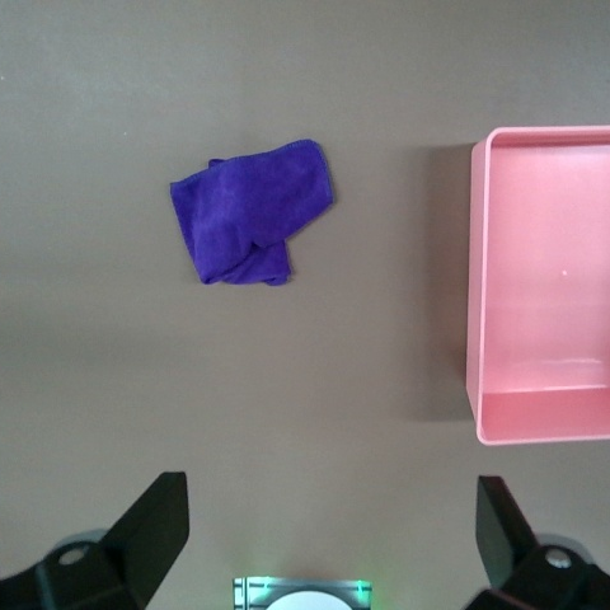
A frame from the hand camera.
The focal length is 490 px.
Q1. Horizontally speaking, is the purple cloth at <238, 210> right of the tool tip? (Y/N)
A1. N

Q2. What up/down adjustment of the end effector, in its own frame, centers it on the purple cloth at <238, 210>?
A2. Move 11.9 cm up.

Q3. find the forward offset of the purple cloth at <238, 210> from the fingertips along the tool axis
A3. Around 36.4 cm forward.

